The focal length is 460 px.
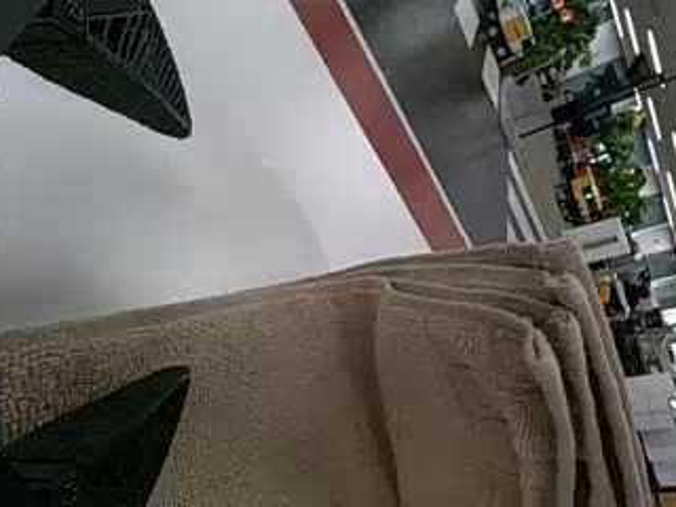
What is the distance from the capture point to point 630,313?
275.78 inches

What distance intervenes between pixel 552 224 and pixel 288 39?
7617mm

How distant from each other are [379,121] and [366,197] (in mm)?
2339

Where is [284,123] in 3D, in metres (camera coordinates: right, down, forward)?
(-0.039, -0.097, 0.343)

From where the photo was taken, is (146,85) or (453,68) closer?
(146,85)

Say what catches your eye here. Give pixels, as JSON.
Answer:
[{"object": "towel", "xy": [284, 389]}]

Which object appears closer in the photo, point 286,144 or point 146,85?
point 146,85

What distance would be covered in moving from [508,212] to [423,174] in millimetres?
2321

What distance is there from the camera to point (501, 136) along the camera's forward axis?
5959mm

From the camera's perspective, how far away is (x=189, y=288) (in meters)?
0.238

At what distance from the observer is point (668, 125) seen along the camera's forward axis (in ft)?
22.344

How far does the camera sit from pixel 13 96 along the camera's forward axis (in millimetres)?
195

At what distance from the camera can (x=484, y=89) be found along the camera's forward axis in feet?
19.584

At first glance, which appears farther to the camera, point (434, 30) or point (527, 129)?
point (527, 129)

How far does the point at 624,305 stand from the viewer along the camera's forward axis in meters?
7.023

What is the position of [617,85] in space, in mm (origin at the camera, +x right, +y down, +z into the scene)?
(4214, -2533, 6533)

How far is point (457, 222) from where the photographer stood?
327.4 cm

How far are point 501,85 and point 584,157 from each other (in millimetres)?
2676
